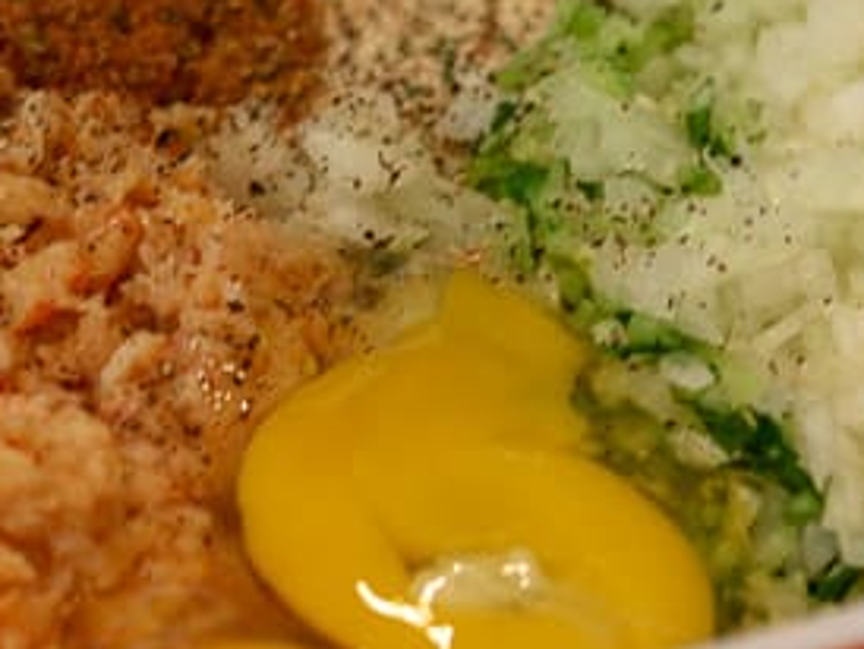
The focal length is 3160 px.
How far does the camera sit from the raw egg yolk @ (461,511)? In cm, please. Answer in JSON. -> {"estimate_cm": 34.6}
